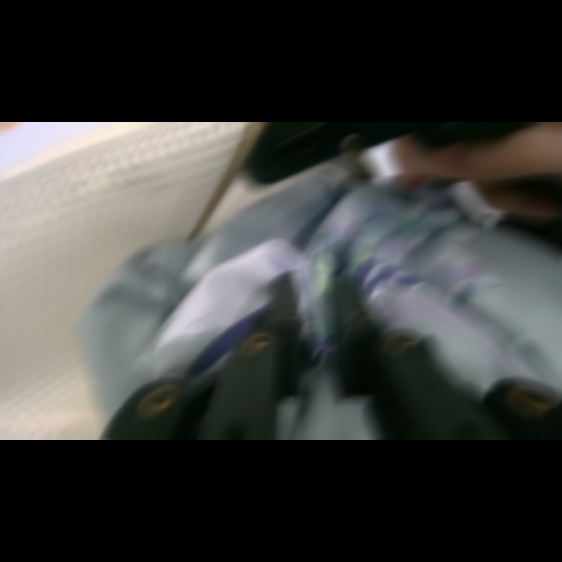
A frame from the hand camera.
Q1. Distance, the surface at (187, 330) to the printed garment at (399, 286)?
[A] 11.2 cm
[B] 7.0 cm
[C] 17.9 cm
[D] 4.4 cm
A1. B

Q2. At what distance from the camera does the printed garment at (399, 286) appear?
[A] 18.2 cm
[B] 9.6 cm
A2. B

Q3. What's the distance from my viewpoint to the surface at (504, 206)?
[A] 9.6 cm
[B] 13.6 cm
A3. B

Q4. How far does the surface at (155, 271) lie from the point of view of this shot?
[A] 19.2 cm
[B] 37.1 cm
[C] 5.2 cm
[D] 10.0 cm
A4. D

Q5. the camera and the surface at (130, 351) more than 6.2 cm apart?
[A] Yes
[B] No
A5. A

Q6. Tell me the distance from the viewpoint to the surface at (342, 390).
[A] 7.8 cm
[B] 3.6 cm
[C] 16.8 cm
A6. A

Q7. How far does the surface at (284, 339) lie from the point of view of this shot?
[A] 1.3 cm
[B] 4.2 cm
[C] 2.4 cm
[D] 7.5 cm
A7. D

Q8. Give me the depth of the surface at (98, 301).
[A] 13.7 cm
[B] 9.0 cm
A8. B

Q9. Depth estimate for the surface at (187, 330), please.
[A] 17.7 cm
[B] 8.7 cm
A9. B

